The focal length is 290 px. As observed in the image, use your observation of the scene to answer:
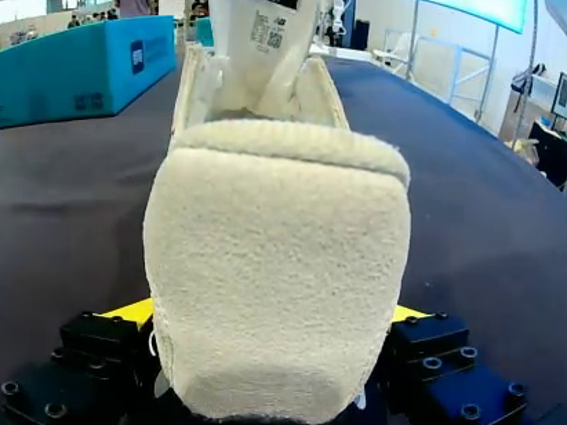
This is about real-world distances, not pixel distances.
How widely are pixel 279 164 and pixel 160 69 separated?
1.968ft

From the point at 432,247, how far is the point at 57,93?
499mm

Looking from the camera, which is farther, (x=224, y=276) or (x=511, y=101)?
(x=511, y=101)

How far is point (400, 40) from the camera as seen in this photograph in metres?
3.346

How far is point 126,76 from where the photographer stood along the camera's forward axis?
0.364m

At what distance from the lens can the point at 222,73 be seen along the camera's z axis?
15.7 cm

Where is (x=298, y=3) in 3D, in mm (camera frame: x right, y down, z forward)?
(10, -112, 128)

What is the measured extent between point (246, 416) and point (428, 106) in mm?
600

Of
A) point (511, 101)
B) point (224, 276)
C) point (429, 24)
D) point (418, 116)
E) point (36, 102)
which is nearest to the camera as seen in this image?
point (224, 276)

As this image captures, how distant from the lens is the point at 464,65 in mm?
2620

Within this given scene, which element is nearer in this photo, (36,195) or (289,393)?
(289,393)

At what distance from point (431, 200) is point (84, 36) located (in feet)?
1.493

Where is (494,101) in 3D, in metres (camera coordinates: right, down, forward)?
(2.472, -1.204, 2.539)

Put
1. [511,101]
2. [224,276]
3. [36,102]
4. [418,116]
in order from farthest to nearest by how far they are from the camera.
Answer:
[511,101] → [418,116] → [36,102] → [224,276]

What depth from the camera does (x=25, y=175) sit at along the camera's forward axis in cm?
21.6

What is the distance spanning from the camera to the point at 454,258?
0.184 meters

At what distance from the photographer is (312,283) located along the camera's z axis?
52 millimetres

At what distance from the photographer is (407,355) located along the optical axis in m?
0.067

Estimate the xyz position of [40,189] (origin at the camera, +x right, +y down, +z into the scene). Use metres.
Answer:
(-0.225, -0.016, 0.202)

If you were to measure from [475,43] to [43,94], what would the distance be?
3688 millimetres

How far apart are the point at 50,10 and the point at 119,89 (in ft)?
25.064

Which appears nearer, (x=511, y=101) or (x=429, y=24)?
(x=511, y=101)

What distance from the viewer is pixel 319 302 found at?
53 mm
